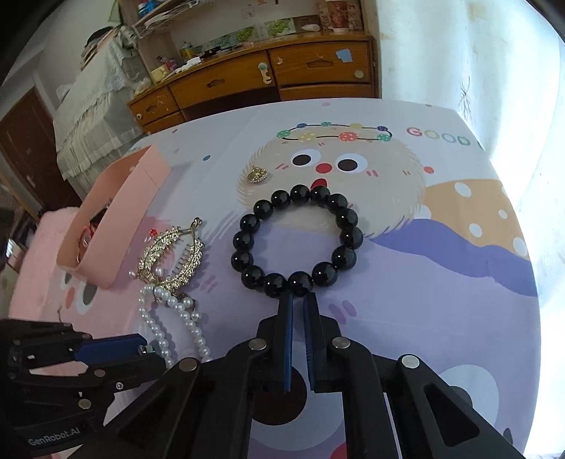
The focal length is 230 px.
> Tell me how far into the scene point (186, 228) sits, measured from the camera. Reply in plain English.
The z-distance from the camera to point (186, 228) is 19.9 cm.
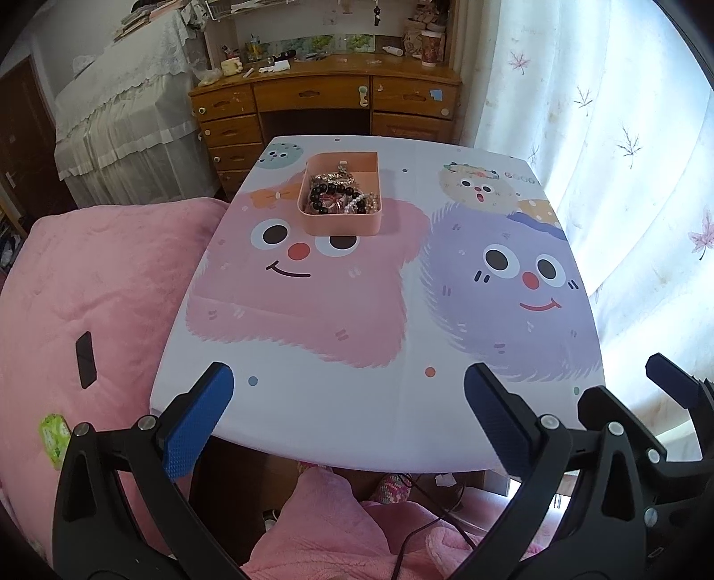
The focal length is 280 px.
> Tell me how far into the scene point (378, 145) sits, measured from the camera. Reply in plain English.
The z-distance from the camera to point (378, 145) is 59.2 cm.
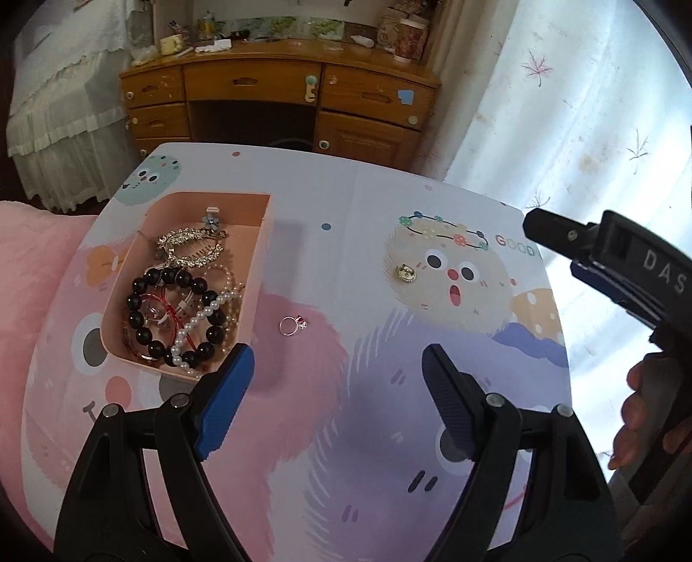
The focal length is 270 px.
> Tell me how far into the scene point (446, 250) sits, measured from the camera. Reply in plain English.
The z-distance from the camera to point (446, 250) is 31.0 cm.
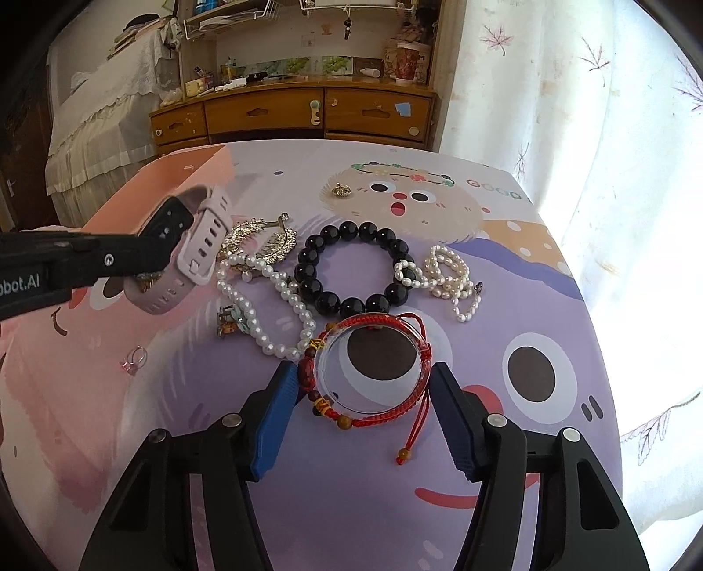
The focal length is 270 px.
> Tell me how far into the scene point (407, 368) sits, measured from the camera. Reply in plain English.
The z-distance from the camera to point (407, 368) is 15.1 cm.
